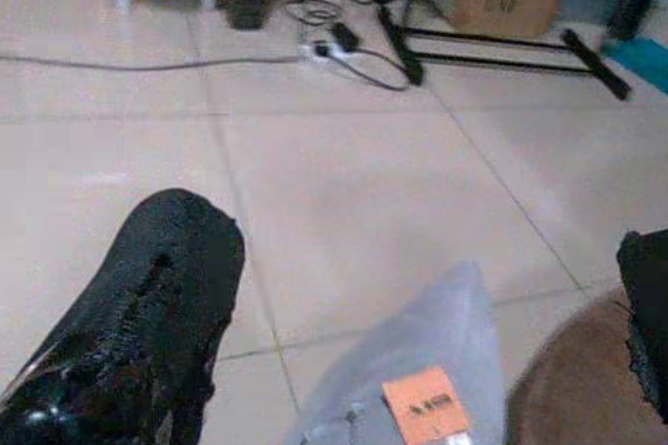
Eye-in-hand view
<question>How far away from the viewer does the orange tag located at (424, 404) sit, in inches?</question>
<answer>14.7 inches</answer>
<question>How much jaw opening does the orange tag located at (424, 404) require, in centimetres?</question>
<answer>4.3 centimetres</answer>
